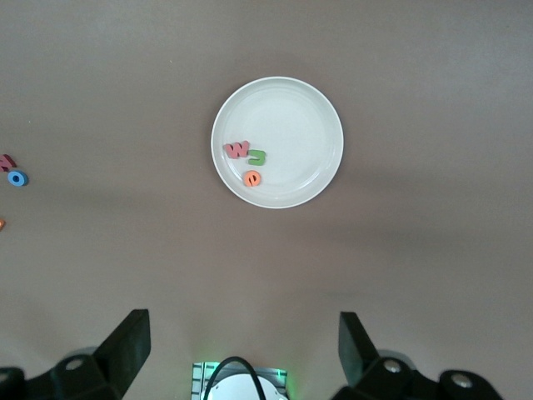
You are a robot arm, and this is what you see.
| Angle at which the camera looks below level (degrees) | 70 deg |
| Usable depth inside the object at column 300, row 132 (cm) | 2.1 centimeters |
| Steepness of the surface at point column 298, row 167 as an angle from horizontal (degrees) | 2 deg |
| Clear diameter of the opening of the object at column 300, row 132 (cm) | 18.8 centimeters |
